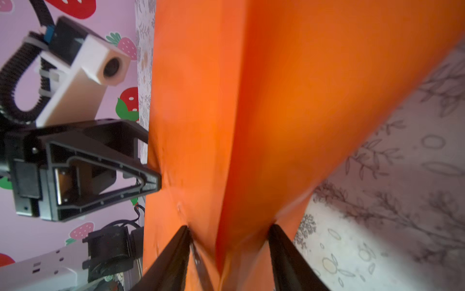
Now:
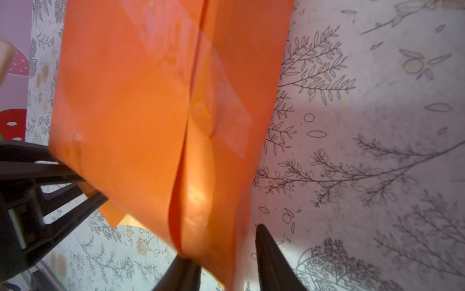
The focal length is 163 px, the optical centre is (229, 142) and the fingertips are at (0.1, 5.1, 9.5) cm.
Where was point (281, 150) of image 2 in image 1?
[372, 175]
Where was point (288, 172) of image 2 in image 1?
[377, 205]
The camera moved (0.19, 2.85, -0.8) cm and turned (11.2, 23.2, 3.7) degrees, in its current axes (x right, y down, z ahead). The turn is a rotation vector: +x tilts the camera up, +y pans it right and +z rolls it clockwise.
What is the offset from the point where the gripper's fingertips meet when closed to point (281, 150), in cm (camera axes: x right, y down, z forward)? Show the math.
Same point in image 1: (372, 175)
Lens distortion: small
With the camera's turn undone = (372, 175) rotated by (-11.2, -23.2, -3.7) degrees = (288, 193)
Disparity in y = 193 − 150 = 43 px
Pixels from centre = 193 − 142 = 51 px
Depth = (focal length × move down − pixels from centre × move ahead) ÷ disparity = (163 × 2.85 − 51 × (-0.8)) ÷ 43 = (464.55 − (-40.8)) ÷ 43 = 505.35 ÷ 43 = 11.8 cm
Right of the camera = (x − centre x) × depth ÷ focal length = (281 − 229) × 11.8 ÷ 163 = 3.8 cm
Down from the camera = (y − centre y) × depth ÷ focal length = (150 − 142) × 11.8 ÷ 163 = 0.6 cm
From the fingertips = (right, down, depth) − fingertips = (3.8, 0.6, 11.8) − (0.1, 5.1, 9.5) = (3.7, -4.5, 2.3) cm
Between the fingers? no
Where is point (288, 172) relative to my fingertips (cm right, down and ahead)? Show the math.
Same point in image 1: (377, 205)
Lens distortion: small
With the camera's turn undone = (377, 205) rotated by (-11.2, -23.2, -3.7) degrees = (296, 218)
Disparity in y = 218 − 172 = 46 px
Pixels from centre = 218 − 142 = 76 px
Depth = (focal length × move down − pixels from centre × move ahead) ÷ disparity = (163 × 2.85 − 76 × (-0.8)) ÷ 46 = (464.55 − (-60.8)) ÷ 46 = 525.35 ÷ 46 = 11.4 cm
Right of the camera = (x − centre x) × depth ÷ focal length = (288 − 229) × 11.4 ÷ 163 = 4.1 cm
Down from the camera = (y − centre y) × depth ÷ focal length = (172 − 142) × 11.4 ÷ 163 = 2.1 cm
From the fingertips = (right, down, depth) − fingertips = (4.1, 2.1, 11.4) − (0.1, 5.1, 9.5) = (4.0, -3.0, 1.9) cm
Between the fingers? no
